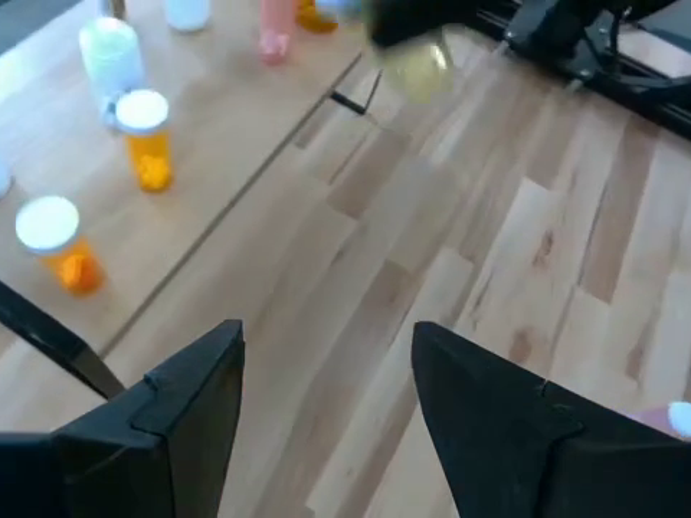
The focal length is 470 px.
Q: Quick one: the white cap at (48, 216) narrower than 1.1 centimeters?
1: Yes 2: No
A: 2
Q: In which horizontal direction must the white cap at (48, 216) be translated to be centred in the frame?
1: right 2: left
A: 1
